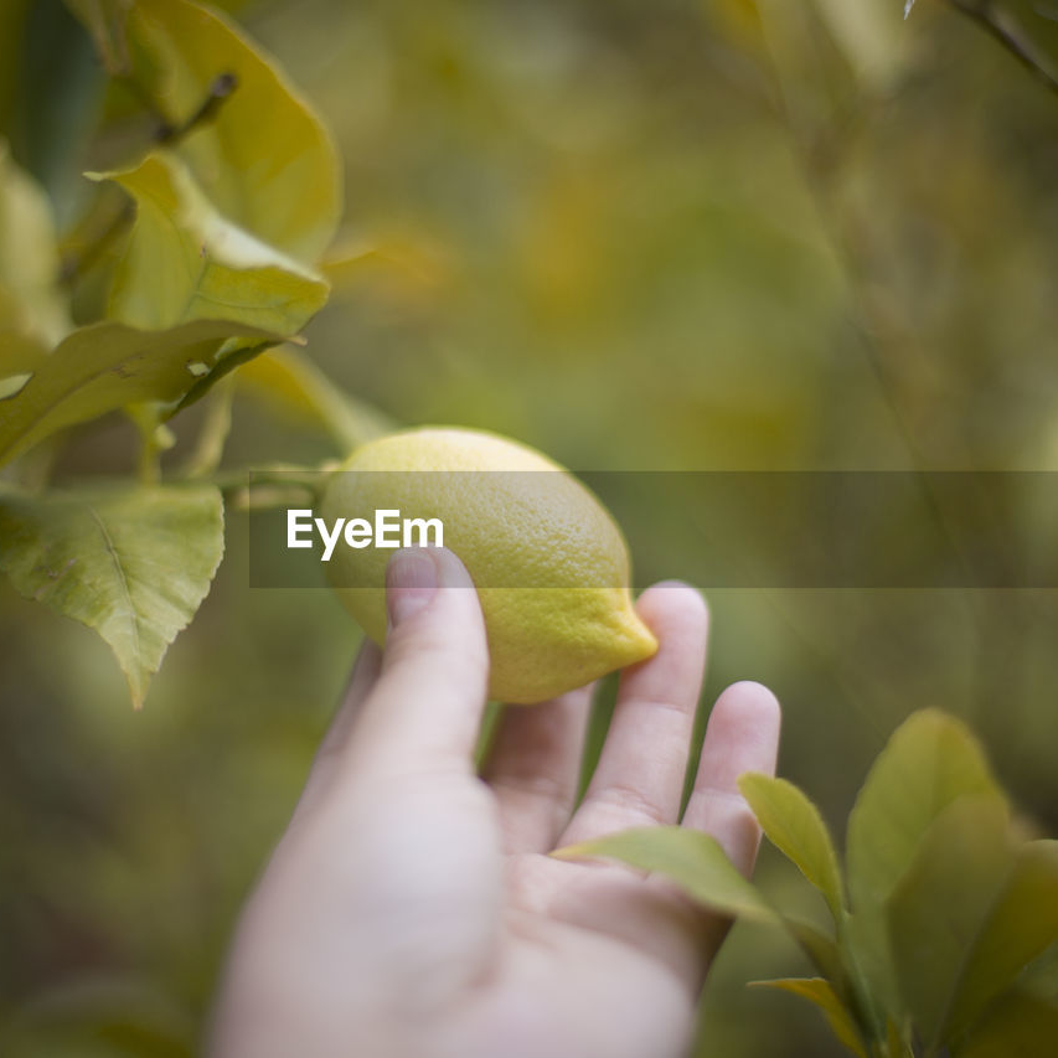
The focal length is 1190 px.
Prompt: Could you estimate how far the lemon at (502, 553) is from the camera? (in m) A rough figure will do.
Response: Its depth is about 0.29 m.

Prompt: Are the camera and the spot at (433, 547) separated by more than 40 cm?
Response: No.

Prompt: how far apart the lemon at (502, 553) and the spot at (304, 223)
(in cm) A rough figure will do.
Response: Best guess: 10 cm.

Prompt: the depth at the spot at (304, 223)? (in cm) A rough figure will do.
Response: Looks like 30 cm.

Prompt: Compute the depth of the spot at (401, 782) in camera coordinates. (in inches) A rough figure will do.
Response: Approximately 10 in.

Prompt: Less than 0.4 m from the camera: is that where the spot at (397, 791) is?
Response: Yes.

